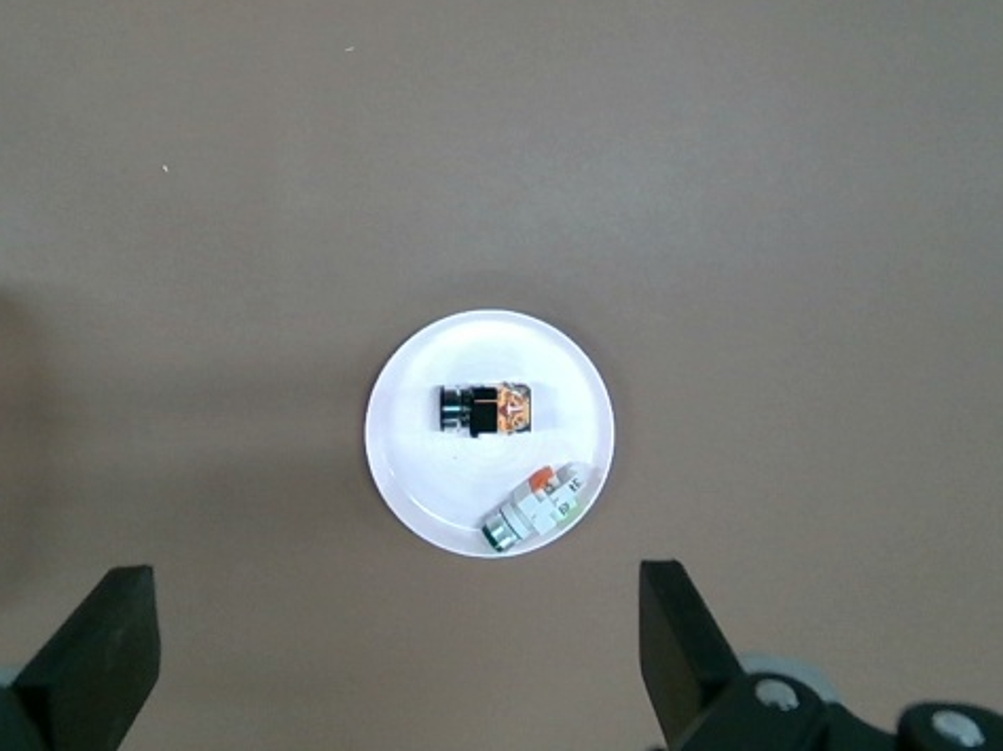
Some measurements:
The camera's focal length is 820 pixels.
How broad is the plate? 18.2cm
